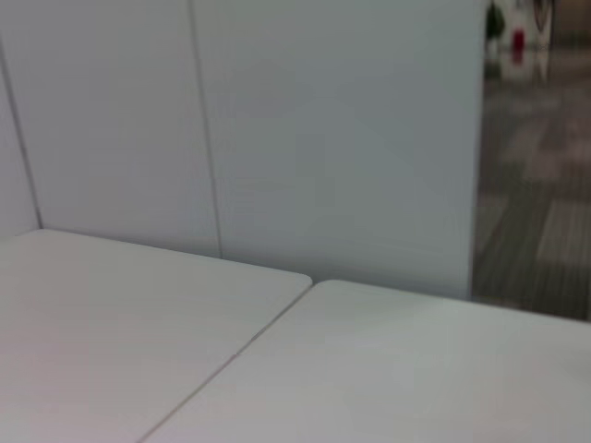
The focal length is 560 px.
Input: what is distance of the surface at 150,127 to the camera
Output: 34.7 inches
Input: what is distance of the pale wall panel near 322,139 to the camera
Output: 30.1 inches
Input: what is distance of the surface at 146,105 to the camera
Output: 34.2 inches
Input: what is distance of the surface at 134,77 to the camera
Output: 33.8 inches
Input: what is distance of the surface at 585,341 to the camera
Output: 24.7 inches
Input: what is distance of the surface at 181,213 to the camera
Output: 36.2 inches
